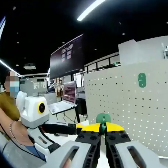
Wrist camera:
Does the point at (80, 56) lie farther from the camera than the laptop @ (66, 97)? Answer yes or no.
no
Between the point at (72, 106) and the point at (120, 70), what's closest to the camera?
the point at (120, 70)
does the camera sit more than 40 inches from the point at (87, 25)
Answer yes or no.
yes
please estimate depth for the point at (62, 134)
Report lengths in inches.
7.0 inches
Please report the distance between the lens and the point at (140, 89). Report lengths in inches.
7.6 inches
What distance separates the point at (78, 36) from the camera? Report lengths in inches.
25.7 inches
